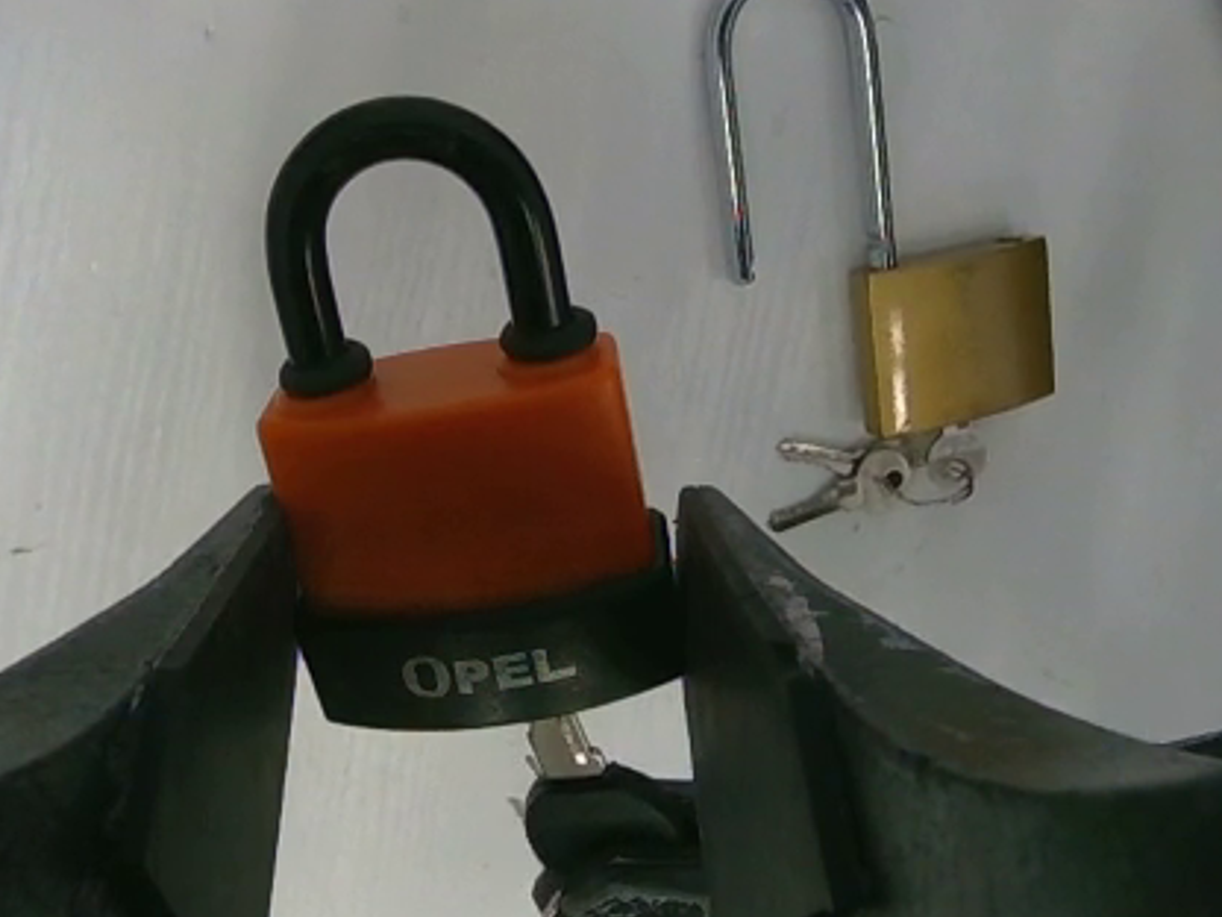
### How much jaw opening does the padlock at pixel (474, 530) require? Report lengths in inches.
1.6in.

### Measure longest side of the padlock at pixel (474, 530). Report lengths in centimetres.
6.9cm.

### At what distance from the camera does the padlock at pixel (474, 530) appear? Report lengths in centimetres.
12.5cm.

